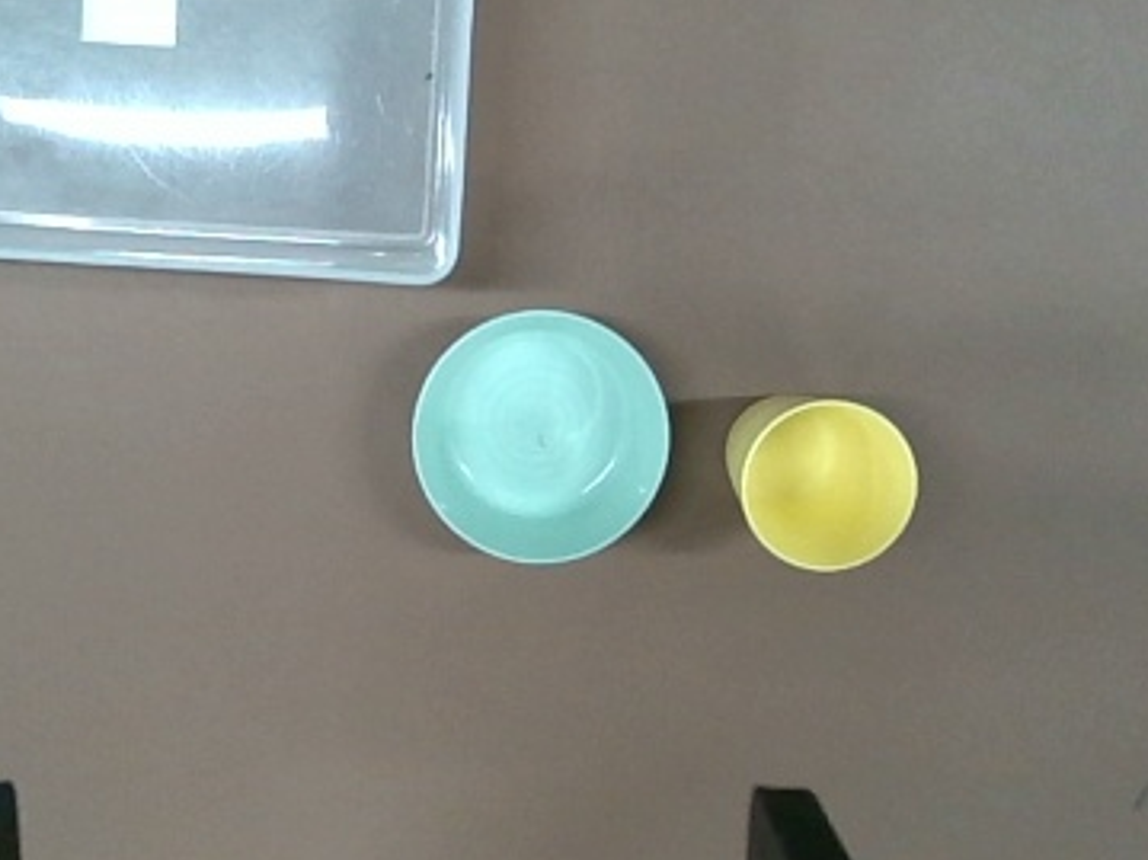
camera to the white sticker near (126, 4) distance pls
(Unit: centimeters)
58.7 cm
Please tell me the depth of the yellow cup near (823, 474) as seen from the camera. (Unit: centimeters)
58.9 cm
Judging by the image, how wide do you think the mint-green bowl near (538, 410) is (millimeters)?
120 mm
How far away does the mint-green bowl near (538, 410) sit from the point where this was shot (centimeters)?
61.6 cm
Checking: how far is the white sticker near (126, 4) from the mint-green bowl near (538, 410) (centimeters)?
27.8 cm
